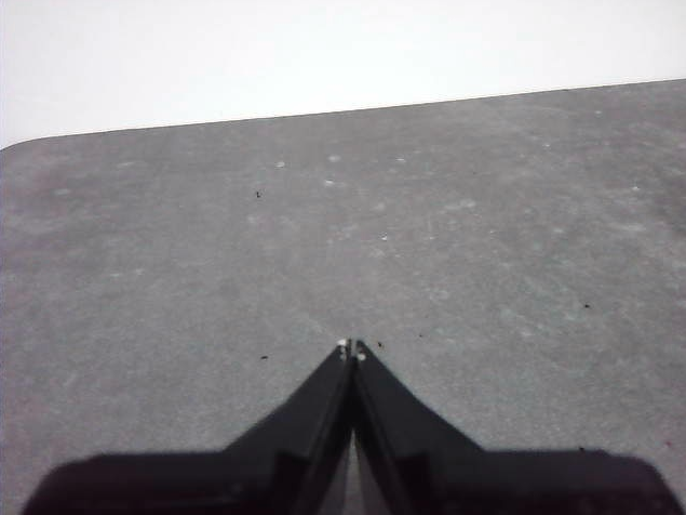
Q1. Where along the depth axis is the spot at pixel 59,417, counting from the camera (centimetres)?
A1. 28.0 centimetres

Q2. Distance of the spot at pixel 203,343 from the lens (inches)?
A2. 12.8 inches

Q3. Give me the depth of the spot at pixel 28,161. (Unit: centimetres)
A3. 63.2 centimetres

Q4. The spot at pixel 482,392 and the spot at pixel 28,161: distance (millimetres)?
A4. 627 millimetres

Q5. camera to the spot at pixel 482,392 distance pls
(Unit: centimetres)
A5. 27.9 centimetres

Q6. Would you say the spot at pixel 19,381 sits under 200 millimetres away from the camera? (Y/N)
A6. N

